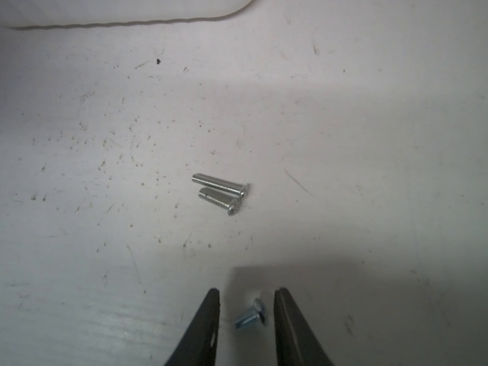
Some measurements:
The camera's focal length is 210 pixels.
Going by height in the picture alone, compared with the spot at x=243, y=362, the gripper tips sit higher.
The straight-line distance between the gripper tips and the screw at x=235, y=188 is 51 millimeters.
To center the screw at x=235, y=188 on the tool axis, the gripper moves 6 millimeters to the left and 33 millimeters up.
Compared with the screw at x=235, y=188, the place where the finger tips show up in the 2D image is lower.
